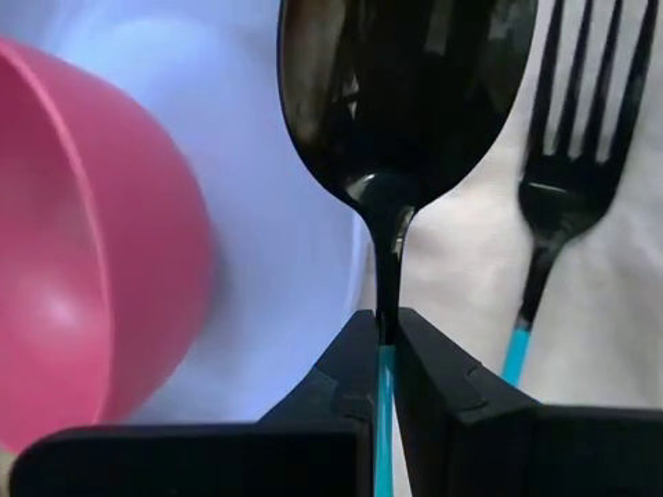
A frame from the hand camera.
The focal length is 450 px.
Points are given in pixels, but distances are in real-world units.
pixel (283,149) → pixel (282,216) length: 0.026 metres.
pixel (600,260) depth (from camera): 0.117 metres.
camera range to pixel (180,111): 0.206 metres.
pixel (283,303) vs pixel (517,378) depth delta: 0.044 metres.
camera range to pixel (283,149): 0.175 metres.
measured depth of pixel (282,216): 0.178 metres.
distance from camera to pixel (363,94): 0.086 metres.
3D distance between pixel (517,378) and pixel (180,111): 0.177 metres.
